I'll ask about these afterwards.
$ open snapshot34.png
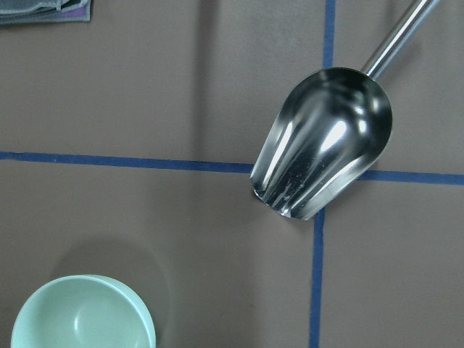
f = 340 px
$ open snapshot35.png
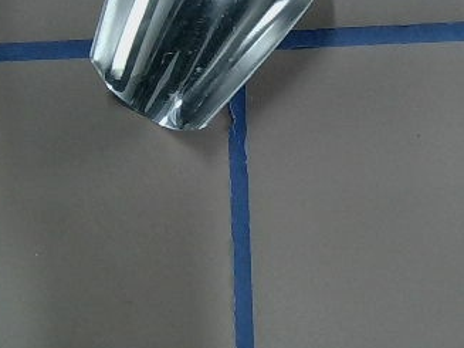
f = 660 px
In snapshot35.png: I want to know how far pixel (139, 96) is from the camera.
It's 34.7 centimetres away.
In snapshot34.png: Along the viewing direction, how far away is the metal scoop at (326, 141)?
31.5 centimetres or so.
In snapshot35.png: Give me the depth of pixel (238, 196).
Its depth is about 35.4 centimetres.
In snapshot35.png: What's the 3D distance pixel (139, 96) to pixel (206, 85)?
About 3.8 centimetres.
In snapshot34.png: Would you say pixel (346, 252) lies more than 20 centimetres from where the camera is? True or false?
True
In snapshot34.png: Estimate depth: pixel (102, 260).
Looks like 36.3 centimetres.
